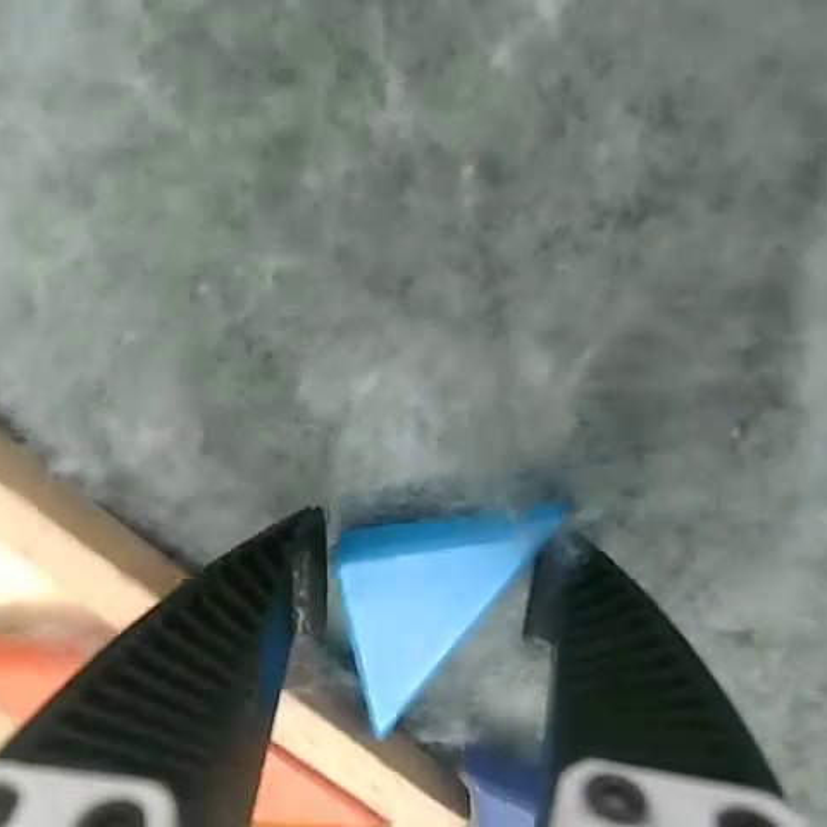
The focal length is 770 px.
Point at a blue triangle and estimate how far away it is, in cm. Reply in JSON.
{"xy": [421, 595], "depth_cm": 11.8}
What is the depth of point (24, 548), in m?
0.120
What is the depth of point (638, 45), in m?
0.092
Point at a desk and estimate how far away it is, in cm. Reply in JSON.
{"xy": [507, 226], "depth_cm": 10.2}
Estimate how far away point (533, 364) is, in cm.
11.0
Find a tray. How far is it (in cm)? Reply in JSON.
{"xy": [9, 462], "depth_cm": 11.7}
